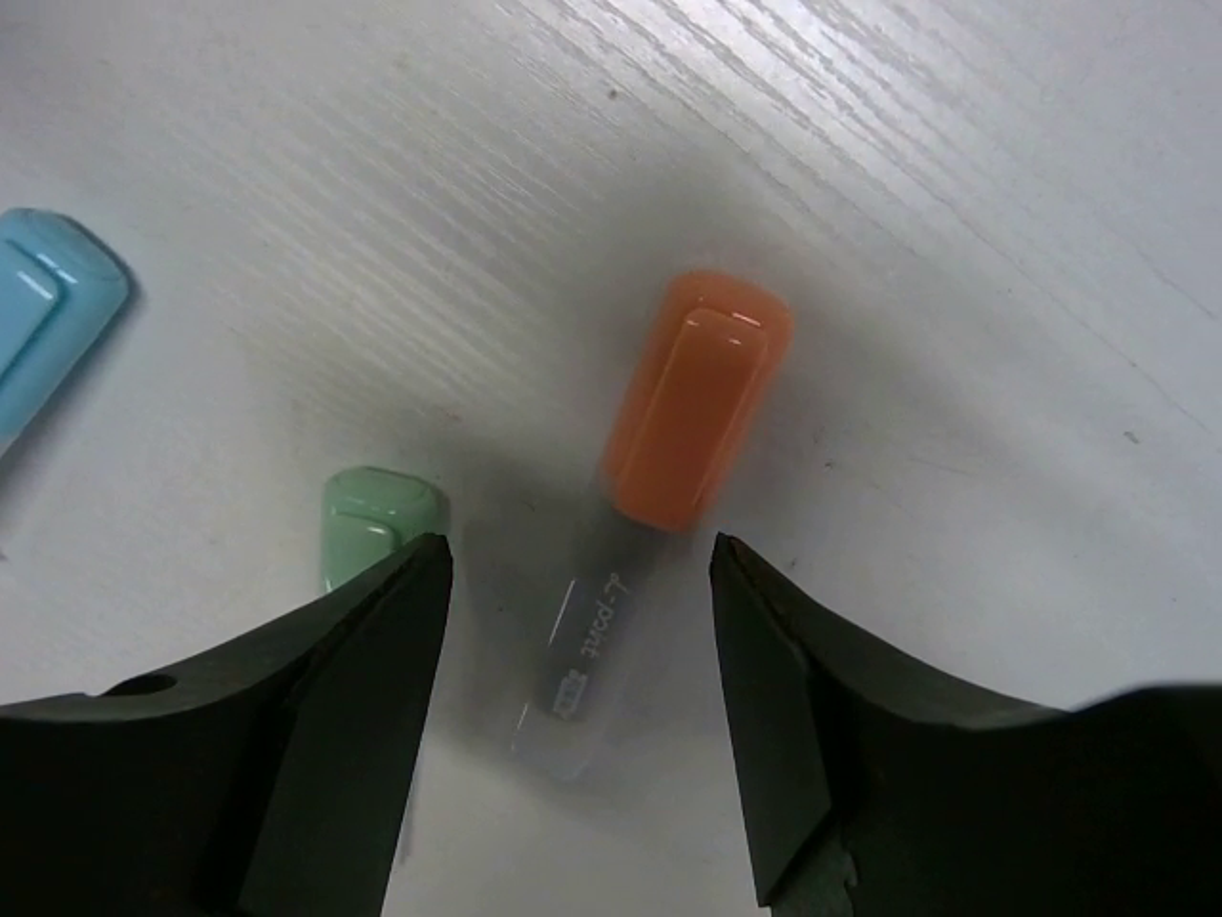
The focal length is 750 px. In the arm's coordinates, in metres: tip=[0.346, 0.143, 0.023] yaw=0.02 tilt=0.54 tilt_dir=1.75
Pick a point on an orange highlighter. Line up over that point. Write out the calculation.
Orange highlighter: pixel (718, 339)
Going straight down, the gripper lands at: (587, 529)
Gap right in the image ≈ 0.026 m
Gap up in the image ≈ 0.043 m
Image right, in the arm's axes = (cos(yaw), sin(yaw)) = (cos(0.02), sin(0.02)) = (1.000, 0.020)
Image up, in the arm's axes = (-sin(yaw), cos(yaw)) = (-0.020, 1.000)
Move = gap right × image right + gap up × image up = 0.026 × (1.000, 0.020) + 0.043 × (-0.020, 1.000) = (0.025, 0.044) m
Target = tip + move = (0.346, 0.143) + (0.025, 0.044) = (0.371, 0.187) m
Length of the move = √(0.025² + 0.044²) = 0.051 m
Lined up before moving (within 0.02 m)? 0.051 ≥ 0.02, so no
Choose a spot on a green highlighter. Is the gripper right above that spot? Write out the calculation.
Green highlighter: pixel (375, 511)
Going straight down, the gripper lands at: (587, 529)
Gap right in the image ≈ -0.042 m
Gap up in the image ≈ 0.006 m
Image right, in the arm's axes = (cos(yaw), sin(yaw)) = (cos(0.02), sin(0.02)) = (1.000, 0.020)
Image up, in the arm's axes = (-sin(yaw), cos(yaw)) = (-0.020, 1.000)
Move = gap right × image right + gap up × image up = -0.042 × (1.000, 0.020) + 0.006 × (-0.020, 1.000) = (-0.042, 0.005) m
Target = tip + move = (0.346, 0.143) + (-0.042, 0.005) = (0.304, 0.148) m
Length of the move = √((-0.042)² + 0.005²) = 0.042 m
Lined up (within 0.02 m)? 0.042 ≥ 0.02, so no
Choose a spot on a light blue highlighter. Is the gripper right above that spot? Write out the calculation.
Light blue highlighter: pixel (65, 285)
Going straight down, the gripper lands at: (587, 529)
Gap right in the image ≈ -0.095 m
Gap up in the image ≈ 0.051 m
Image right, in the arm's axes = (cos(yaw), sin(yaw)) = (cos(0.02), sin(0.02)) = (1.000, 0.020)
Image up, in the arm's axes = (-sin(yaw), cos(yaw)) = (-0.020, 1.000)
Move = gap right × image right + gap up × image up = -0.095 × (1.000, 0.020) + 0.051 × (-0.020, 1.000) = (-0.096, 0.049) m
Target = tip + move = (0.346, 0.143) + (-0.096, 0.049) = (0.250, 0.192) m
Length of the move = √((-0.096)² + 0.049²) = 0.108 m
Lined up (within 0.02 m)? 0.108 ≥ 0.02, so no
